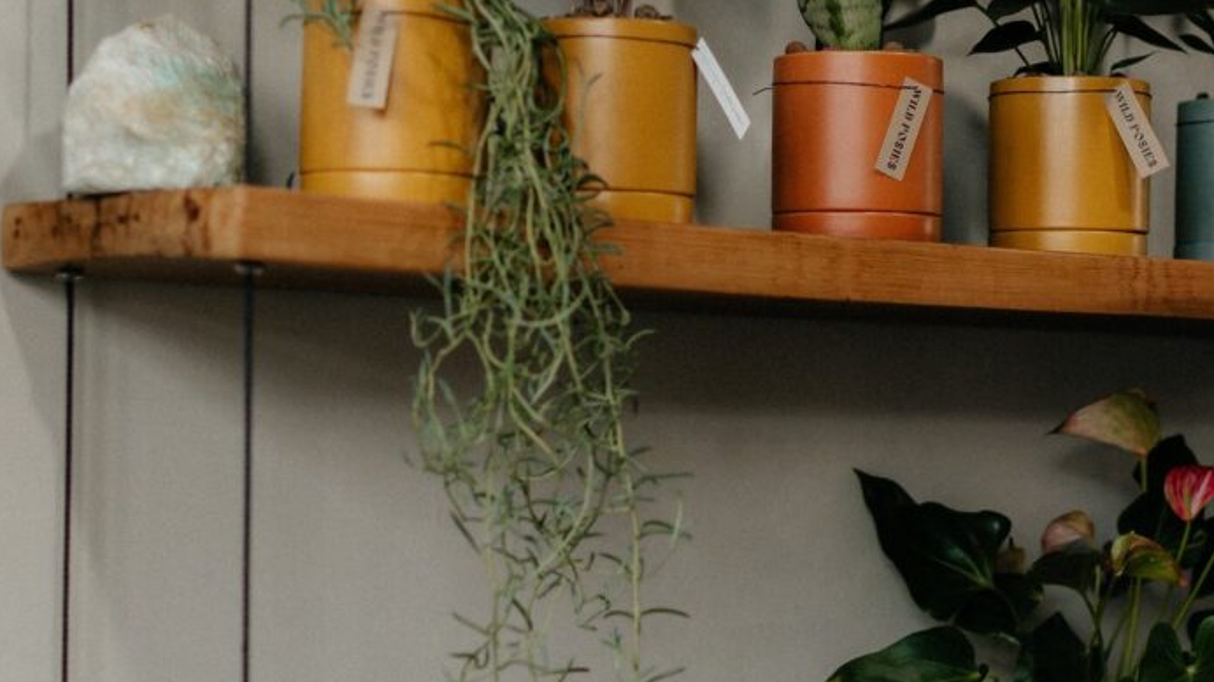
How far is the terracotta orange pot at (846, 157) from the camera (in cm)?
189.2
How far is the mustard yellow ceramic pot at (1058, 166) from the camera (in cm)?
202.0
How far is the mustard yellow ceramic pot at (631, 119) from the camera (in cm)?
175.1
